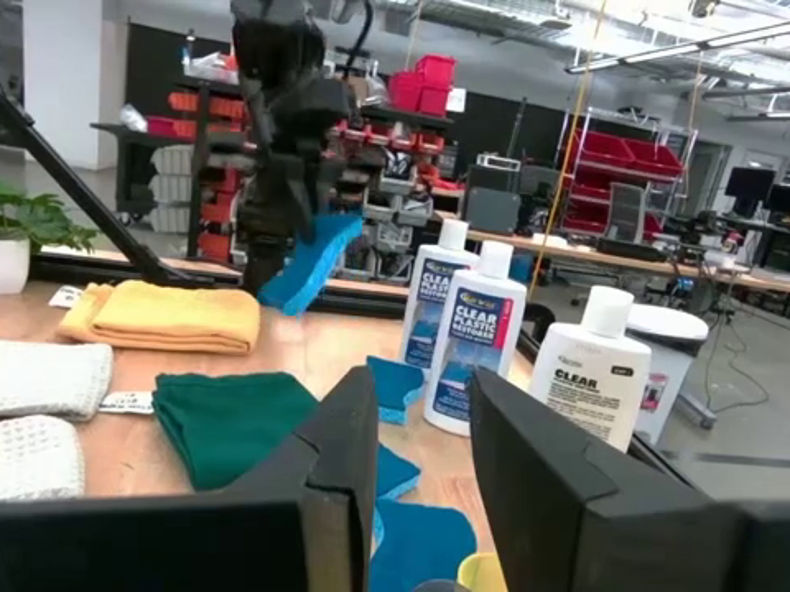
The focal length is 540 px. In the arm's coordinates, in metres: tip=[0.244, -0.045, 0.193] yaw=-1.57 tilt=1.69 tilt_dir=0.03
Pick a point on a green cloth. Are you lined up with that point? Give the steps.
Green cloth: pixel (227, 416)
Going straight down, the gripper lands: below the image
Offset right in the image ≈ -0.102 m
Offset up in the image ≈ 0.282 m
Image right, in the arm's axes = (cos(yaw), sin(yaw)) = (cos(-1.57), sin(-1.57)) = (0.001, -1.000)
Image up, in the arm's axes = (-sin(yaw), cos(yaw)) = (1.000, 0.001)
Move = offset right × image right + offset up × image up = -0.102 × (0.001, -1.000) + 0.282 × (1.000, 0.001) = (0.282, 0.102) m
New position = tip + move = (0.244, -0.045) + (0.282, 0.102) = (0.526, 0.057) m
Length of the move = √(0.282² + 0.102²) = 0.300 m
Lined up (within 0.02 m)? 0.300 ≥ 0.02, so no
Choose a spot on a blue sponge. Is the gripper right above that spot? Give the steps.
Blue sponge: pixel (293, 303)
Going straight down, the gripper lands: below the image
Offset right in the image ≈ -0.073 m
Offset up in the image ≈ 0.361 m
Image right, in the arm's axes = (cos(yaw), sin(yaw)) = (cos(-1.57), sin(-1.57)) = (0.001, -1.000)
Image up, in the arm's axes = (-sin(yaw), cos(yaw)) = (1.000, 0.001)
Move = offset right × image right + offset up × image up = -0.073 × (0.001, -1.000) + 0.361 × (1.000, 0.001) = (0.361, 0.073) m
New position = tip + move = (0.244, -0.045) + (0.361, 0.073) = (0.605, 0.028) m
Length of the move = √(0.361² + 0.073²) = 0.368 m
Lined up (within 0.02 m)? 0.368 ≥ 0.02, so no
